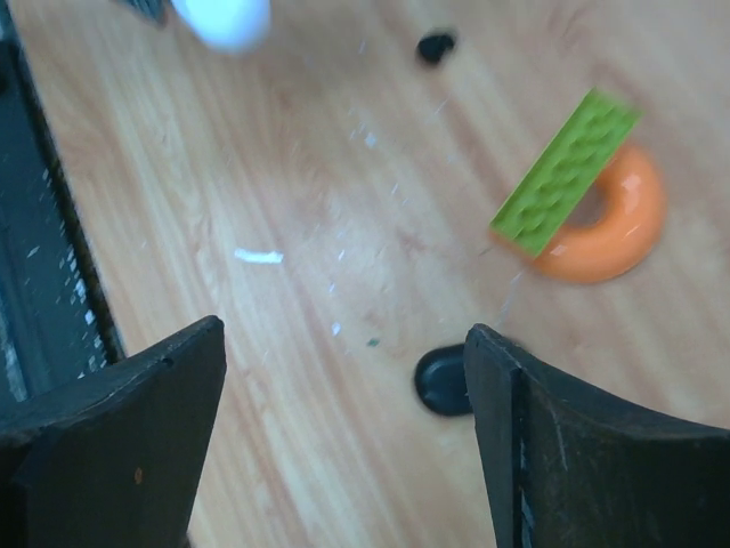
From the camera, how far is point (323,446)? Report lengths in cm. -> About 29.5 cm from the camera.
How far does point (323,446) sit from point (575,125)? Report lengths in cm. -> That's roughly 23.6 cm.
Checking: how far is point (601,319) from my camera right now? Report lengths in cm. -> It's about 28.0 cm away.
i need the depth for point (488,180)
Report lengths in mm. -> About 306 mm.
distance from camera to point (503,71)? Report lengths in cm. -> The camera is 31.8 cm from point (503,71).
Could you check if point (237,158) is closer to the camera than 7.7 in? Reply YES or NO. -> NO
